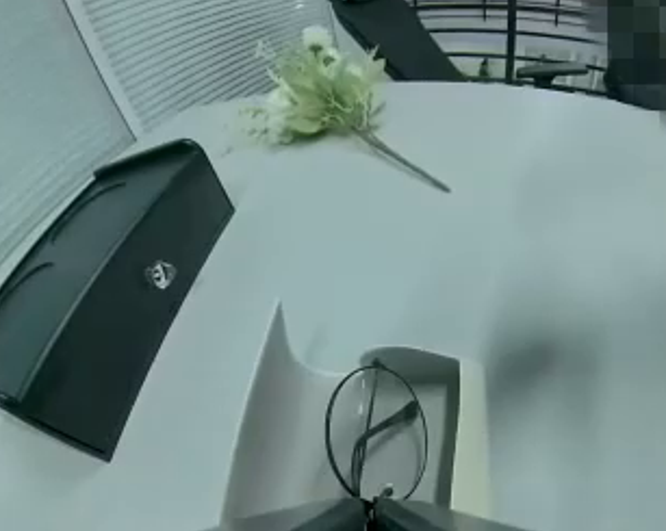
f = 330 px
what is distance of the surface at (413, 245) to the camera
Round it. Answer in a sentence.
The depth at the surface at (413, 245) is 9 inches.
Find the distance between the surface at (159, 471) and the camera. Round it. Answer in a sentence.
Relative to the camera, the surface at (159, 471) sits at a depth of 6 inches.
What distance separates the surface at (651, 397) from the camera? Round it. Answer in a sentence.
The camera sees the surface at (651, 397) at a depth of 5 inches.
Give the depth of the surface at (484, 293) relative to the camera. Round it. Answer in a sentence.
The camera sees the surface at (484, 293) at a depth of 8 inches.
Let me check the distance from the surface at (413, 245) to the surface at (159, 471). Round it. Answer in a sentence.
The vector from the surface at (413, 245) to the surface at (159, 471) has a length of 9 inches.
